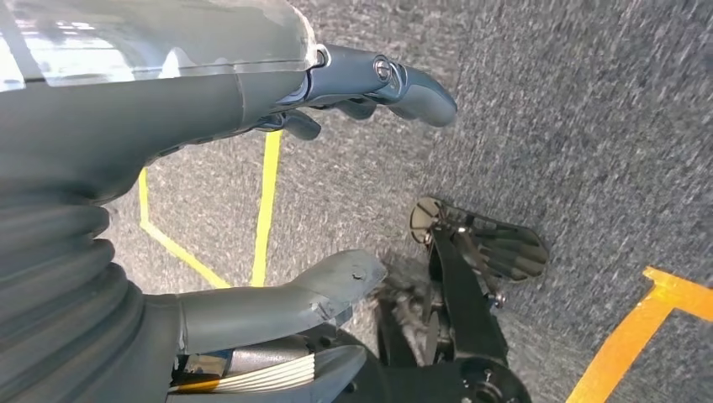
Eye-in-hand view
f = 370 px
**Question:** Is the point at [305, 215] nearer the camera than the point at [445, 180], or is it the reverse?
**Answer:** The point at [445, 180].

**Question:** distance camera the point at [498, 65]
**Answer:** 13.0 in.

**Question:** how far the point at [498, 65] from the point at [657, 35]
**Answer:** 4.5 in.

**Question:** Distance of the point at [329, 117] from the lens?
**Answer:** 17.3 in.

**Question:** If I'm looking through this camera, how far away is the point at [182, 232]?
**Answer:** 26.0 in.

**Question:** What's the distance from my viewpoint to the point at [689, 123]?
**Answer:** 10.8 in.

**Question:** Find the distance between the point at [657, 35] and the camera.
**Answer:** 10.7 in.

